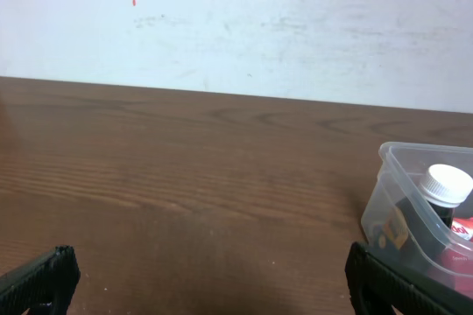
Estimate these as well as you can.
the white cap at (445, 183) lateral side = Right.
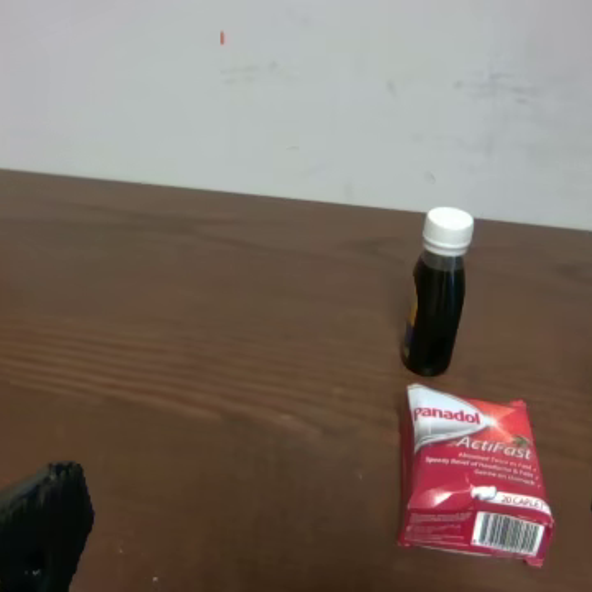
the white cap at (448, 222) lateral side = Right.
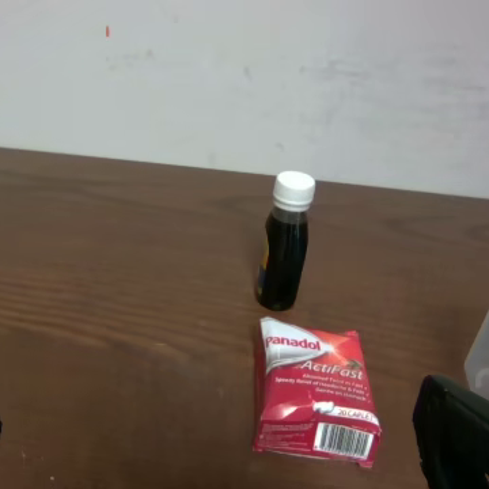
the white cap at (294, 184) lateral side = Right.
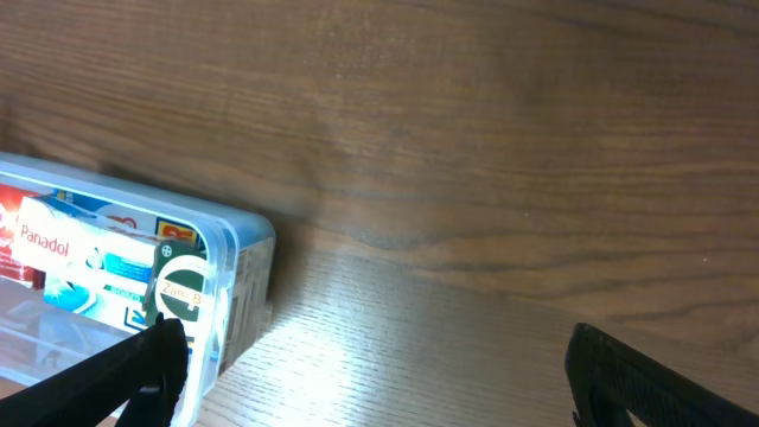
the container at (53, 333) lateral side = Left.
